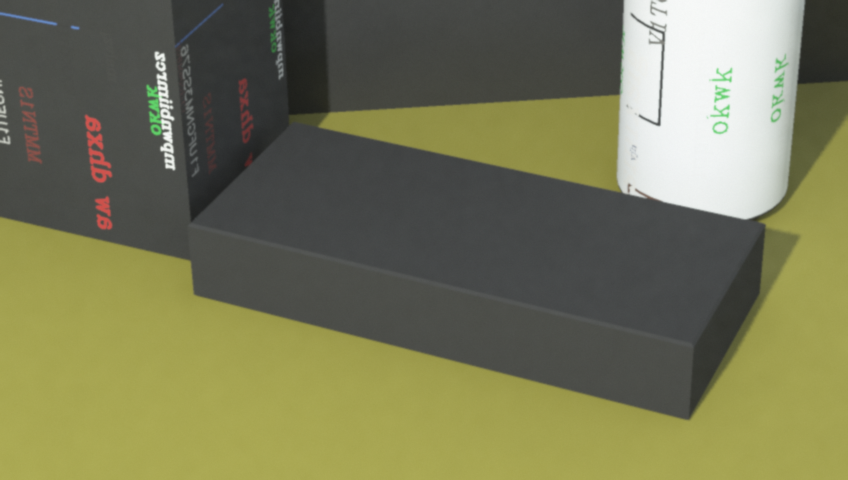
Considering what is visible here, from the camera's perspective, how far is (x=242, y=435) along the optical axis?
556mm

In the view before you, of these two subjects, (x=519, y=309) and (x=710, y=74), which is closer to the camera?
(x=519, y=309)

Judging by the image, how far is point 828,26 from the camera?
70.5cm

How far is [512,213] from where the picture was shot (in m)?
0.600

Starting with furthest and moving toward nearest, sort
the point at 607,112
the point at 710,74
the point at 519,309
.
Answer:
the point at 607,112 → the point at 710,74 → the point at 519,309

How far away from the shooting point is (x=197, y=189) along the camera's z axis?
0.619 metres

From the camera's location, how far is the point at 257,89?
644mm

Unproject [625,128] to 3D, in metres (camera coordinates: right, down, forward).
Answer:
(0.062, -0.034, 0.636)

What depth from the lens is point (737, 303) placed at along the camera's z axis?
58.3 cm

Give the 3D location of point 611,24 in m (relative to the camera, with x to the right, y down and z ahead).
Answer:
(0.063, -0.072, 0.697)

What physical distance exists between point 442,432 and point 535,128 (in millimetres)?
166

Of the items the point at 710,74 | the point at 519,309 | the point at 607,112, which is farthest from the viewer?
the point at 607,112

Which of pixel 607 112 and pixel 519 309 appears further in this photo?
pixel 607 112

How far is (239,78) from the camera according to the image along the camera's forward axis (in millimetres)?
630

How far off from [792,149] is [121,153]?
0.219 meters

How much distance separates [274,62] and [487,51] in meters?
0.083

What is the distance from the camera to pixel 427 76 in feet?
2.298

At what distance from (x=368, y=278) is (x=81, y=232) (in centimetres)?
10.8

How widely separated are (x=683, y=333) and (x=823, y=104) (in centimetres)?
18.3

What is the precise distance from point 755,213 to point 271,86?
0.155 metres

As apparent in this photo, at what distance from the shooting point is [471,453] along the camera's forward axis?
0.548 meters

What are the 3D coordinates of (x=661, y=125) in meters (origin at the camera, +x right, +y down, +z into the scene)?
(0.071, -0.034, 0.620)

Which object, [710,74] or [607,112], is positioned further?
[607,112]
